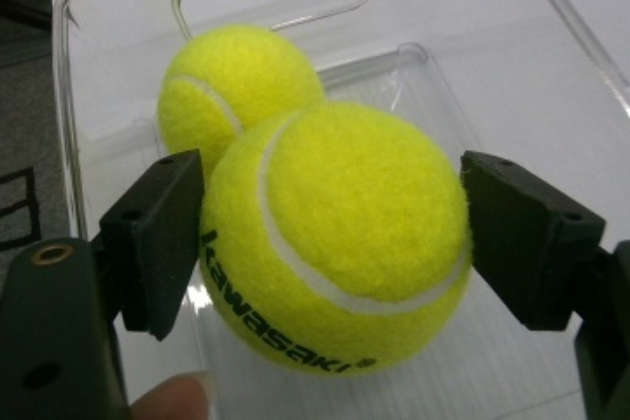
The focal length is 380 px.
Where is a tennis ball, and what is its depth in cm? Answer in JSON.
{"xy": [335, 238], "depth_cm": 7.8}
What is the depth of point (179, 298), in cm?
9.0
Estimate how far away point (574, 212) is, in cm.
7.6
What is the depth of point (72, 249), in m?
0.074
